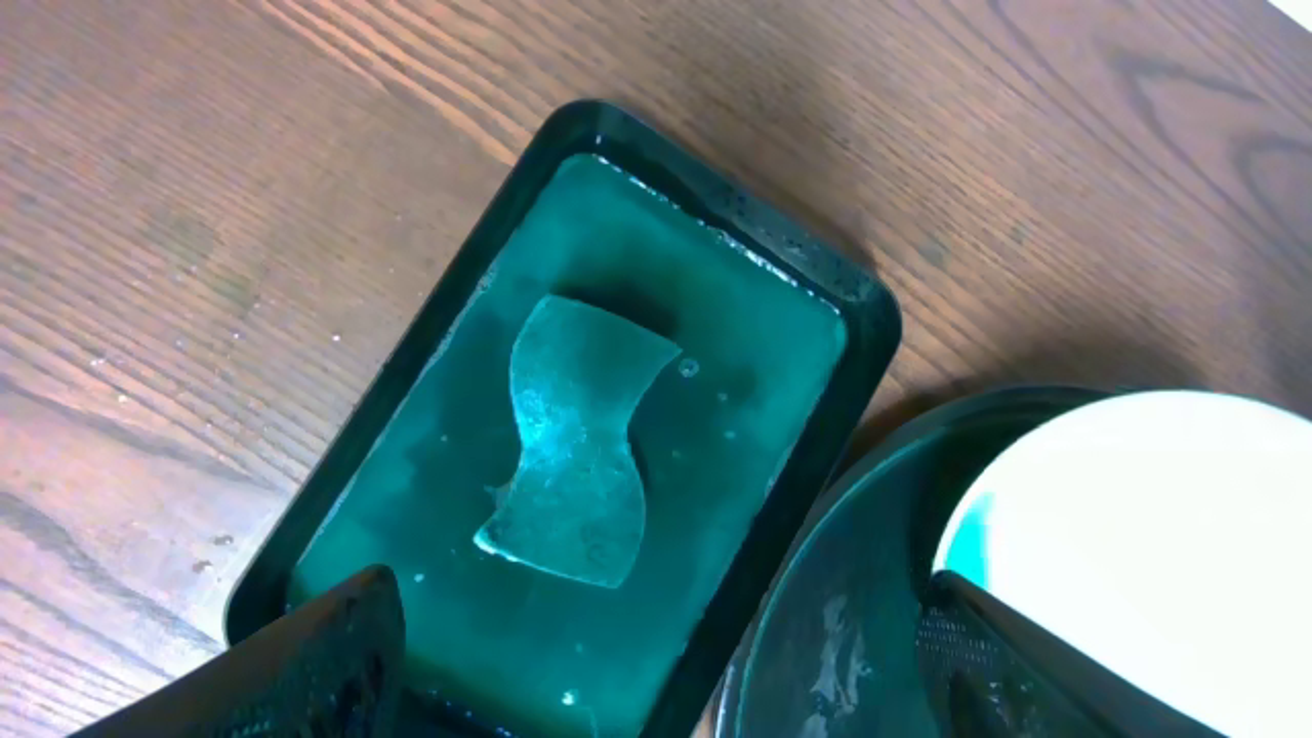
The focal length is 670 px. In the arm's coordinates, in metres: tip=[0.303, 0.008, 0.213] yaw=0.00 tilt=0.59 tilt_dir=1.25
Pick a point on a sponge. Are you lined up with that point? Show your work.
Sponge: at (581, 443)
Where the gripper would land: (562, 493)
Gap right in the picture ≈ 0.007 m
Gap up in the picture ≈ 0.021 m
Picture right, in the arm's axes = (cos(yaw), sin(yaw)) = (cos(0.00), sin(0.00)) = (1.000, 0.000)
Picture up, in the arm's axes = (-sin(yaw), cos(yaw)) = (0.000, 1.000)
Move = gap right × picture right + gap up × picture up = 0.007 × (1.000, 0.000) + 0.021 × (0.000, 1.000) = (0.007, 0.021) m
Target = tip + move = (0.303, 0.008) + (0.007, 0.021) = (0.310, 0.029) m
Distance to move = √(0.007² + 0.021²) = 0.022 m
Lined up (within 0.02 m)? 0.022 ≥ 0.02, so no
